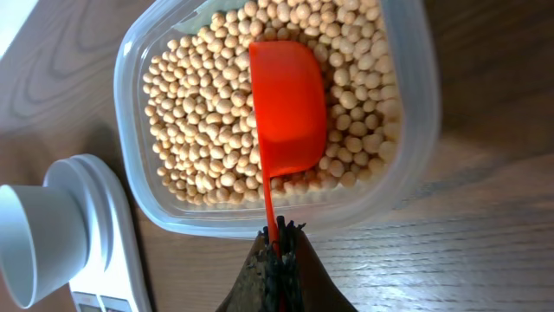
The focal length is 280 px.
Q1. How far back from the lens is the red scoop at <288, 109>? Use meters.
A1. The z-distance from the camera to the red scoop at <288, 109> is 0.110 meters.

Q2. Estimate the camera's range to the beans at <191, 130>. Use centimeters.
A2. The beans at <191, 130> sits 15.5 centimeters from the camera.

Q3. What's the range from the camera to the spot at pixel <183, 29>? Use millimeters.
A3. From the viewpoint of this photo, the spot at pixel <183, 29> is 148 millimeters away.

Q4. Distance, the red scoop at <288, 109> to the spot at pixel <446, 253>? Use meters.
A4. The segment joining the red scoop at <288, 109> and the spot at pixel <446, 253> has a length of 0.112 meters.

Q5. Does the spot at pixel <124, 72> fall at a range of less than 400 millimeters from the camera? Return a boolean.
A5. True

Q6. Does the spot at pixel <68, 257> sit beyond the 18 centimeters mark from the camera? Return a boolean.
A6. True

